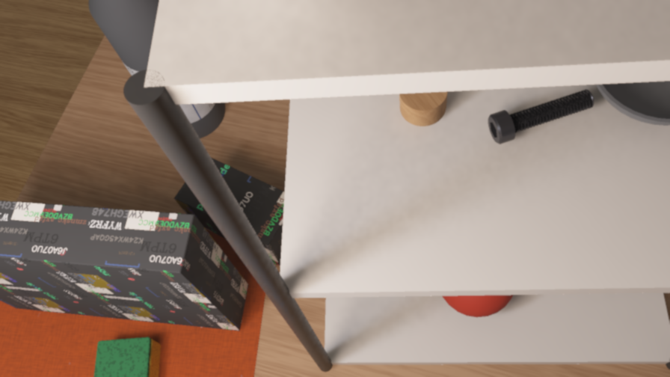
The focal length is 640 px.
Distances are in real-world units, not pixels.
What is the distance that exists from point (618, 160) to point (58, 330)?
65.1cm

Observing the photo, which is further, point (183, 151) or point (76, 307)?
point (76, 307)

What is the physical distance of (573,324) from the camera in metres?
0.70

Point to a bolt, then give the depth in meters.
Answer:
(537, 115), 0.498 meters

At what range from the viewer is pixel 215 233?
812mm

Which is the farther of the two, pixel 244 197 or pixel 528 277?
pixel 244 197

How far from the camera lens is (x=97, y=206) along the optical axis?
0.85 meters

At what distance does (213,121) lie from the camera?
0.87m

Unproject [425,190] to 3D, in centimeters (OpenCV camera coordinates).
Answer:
(7.1, 0.1, 50.2)

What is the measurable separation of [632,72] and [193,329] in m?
0.64

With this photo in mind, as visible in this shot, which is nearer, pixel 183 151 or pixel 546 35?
pixel 546 35

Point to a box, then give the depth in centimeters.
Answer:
[117, 265], 57.2 centimeters

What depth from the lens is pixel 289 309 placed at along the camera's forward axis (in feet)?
1.62

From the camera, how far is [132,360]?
716 millimetres

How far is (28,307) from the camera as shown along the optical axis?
0.78 m

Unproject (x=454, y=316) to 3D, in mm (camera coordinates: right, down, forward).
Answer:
(134, 143, 723)

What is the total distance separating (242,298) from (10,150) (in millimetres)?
1301

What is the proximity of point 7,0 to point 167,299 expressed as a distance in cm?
175.9

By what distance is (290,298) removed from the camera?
0.48 meters
